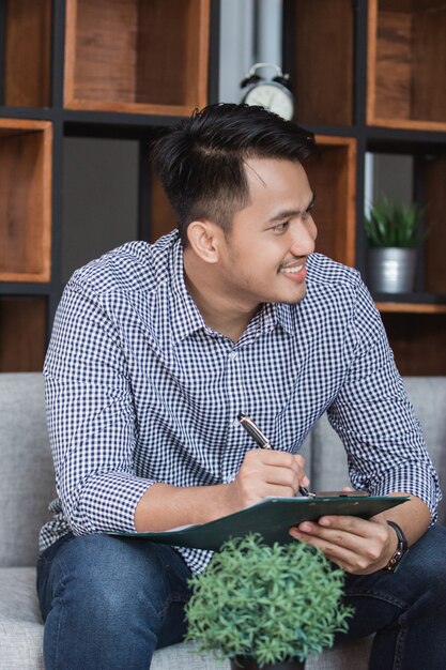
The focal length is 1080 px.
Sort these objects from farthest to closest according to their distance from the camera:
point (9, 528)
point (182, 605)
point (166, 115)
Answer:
point (166, 115)
point (9, 528)
point (182, 605)

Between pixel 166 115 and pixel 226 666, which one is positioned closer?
pixel 226 666

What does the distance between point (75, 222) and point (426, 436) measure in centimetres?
141

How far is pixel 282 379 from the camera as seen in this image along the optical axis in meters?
1.78

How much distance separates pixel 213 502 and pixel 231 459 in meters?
0.38

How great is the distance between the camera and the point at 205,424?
1734 millimetres

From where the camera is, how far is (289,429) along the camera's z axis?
70.7 inches

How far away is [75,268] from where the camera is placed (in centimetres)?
320

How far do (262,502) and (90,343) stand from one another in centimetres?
61

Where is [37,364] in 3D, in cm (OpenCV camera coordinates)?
(-44, 7, 259)

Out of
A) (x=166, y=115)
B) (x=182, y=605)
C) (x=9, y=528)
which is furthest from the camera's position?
(x=166, y=115)

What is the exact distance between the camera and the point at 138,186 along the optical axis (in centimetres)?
285

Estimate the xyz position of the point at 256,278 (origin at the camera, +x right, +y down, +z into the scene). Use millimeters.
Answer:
(52, -88, 1697)

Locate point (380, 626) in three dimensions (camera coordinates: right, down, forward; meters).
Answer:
(0.24, 0.44, 1.62)

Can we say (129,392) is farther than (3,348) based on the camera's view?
No

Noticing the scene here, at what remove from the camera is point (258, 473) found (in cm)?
129

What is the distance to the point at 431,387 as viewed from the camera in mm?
2297

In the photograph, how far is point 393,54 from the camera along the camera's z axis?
3025 mm

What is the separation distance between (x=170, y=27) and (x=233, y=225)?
116cm

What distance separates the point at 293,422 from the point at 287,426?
0.5 inches

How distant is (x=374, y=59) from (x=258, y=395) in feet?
4.29

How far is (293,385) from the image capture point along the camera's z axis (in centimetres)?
178

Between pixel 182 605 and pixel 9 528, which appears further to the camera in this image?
pixel 9 528
